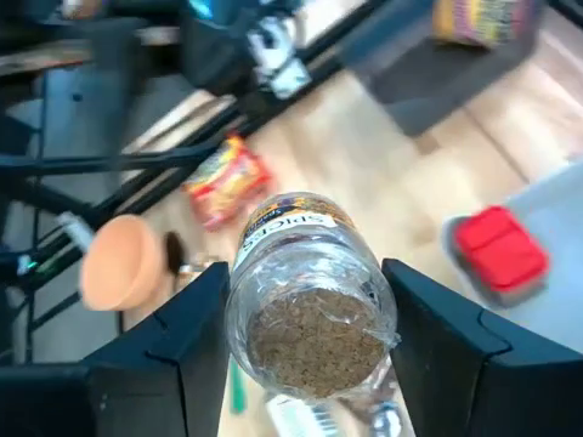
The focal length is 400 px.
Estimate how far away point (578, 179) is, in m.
0.38
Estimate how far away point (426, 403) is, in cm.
7.8
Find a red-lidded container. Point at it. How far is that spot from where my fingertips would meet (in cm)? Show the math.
Where the fingertips would meet: pixel (313, 283), depth ~ 10.9 cm
Red-lidded container: pixel (504, 255), depth ~ 31.0 cm
Ahead = object depth - fingertip depth = 31.0 - 10.9 = 20.1 cm
Right of the fingertips ~ 17.1 cm
Down from the fingertips ~ 1.3 cm
Total distance = sqrt(ahead**2 + right**2 + down**2) = sqrt(20.1**2 + 17.1**2 + 1.3**2) = 26.4 cm
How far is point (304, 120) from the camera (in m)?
0.59
